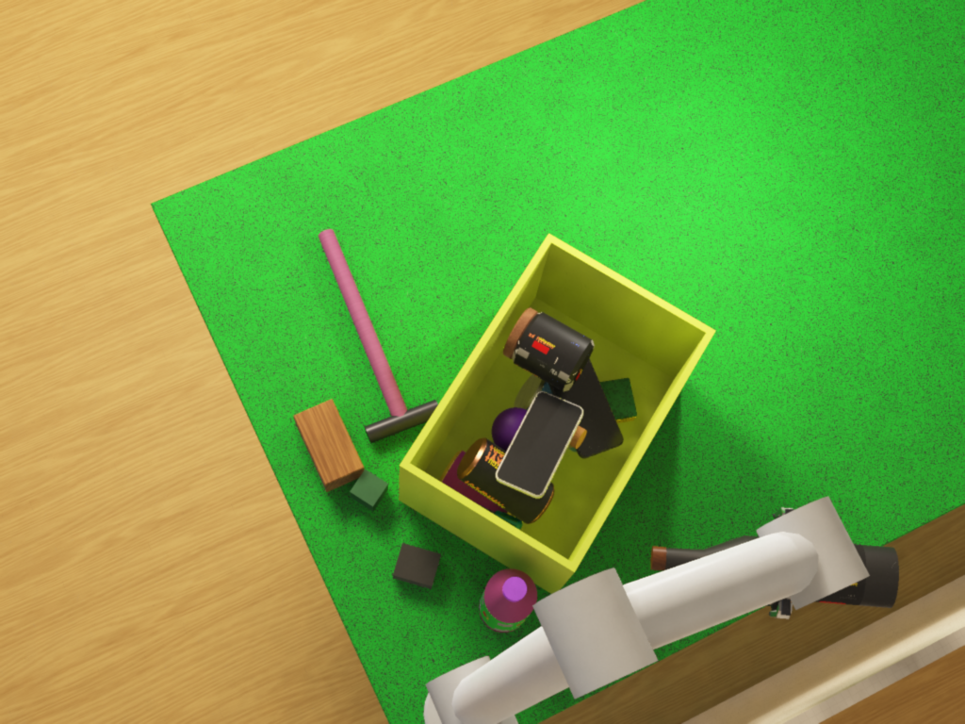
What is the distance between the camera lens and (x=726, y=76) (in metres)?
2.195

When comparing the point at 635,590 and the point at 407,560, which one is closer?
the point at 635,590

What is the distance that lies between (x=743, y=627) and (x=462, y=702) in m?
1.358

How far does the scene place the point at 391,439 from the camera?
198.2 cm

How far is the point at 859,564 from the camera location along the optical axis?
56.76 inches

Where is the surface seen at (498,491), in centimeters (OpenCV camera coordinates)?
(2.2, 17.2, 181.8)

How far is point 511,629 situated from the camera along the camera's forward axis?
1.876 meters

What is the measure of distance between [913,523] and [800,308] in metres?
0.360

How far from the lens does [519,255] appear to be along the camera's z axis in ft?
6.828

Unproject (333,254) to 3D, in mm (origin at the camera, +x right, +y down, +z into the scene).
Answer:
(-223, -161, 2035)

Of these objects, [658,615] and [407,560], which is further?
[407,560]

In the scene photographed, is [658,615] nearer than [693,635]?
Yes

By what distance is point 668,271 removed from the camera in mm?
2088

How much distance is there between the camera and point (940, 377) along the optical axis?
2.064 metres

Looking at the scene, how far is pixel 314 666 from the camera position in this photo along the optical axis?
2.770 m

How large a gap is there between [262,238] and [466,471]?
52.0cm

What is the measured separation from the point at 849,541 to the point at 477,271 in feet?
2.637

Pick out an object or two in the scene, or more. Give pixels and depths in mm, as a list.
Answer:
- can (485, 482): 1812 mm
- jar (548, 349): 1810 mm
